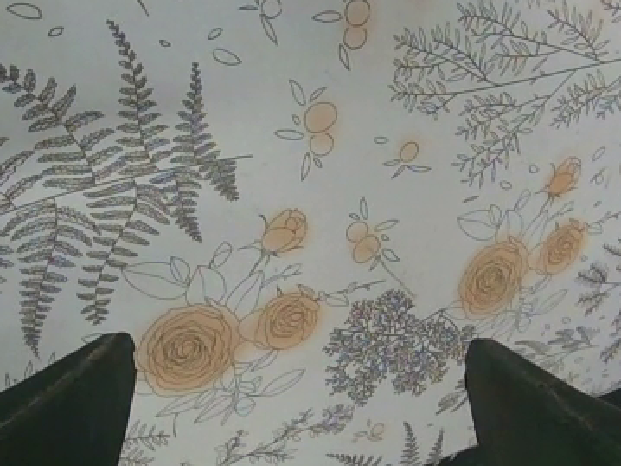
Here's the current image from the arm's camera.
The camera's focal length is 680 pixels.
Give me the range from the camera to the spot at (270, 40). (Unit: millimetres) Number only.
221
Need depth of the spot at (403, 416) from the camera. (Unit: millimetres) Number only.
329
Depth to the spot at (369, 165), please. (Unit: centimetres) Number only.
25.8
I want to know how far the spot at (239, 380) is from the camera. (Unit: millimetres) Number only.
272
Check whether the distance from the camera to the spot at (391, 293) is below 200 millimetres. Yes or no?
No.
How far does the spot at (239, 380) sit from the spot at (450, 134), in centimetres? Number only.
12.9
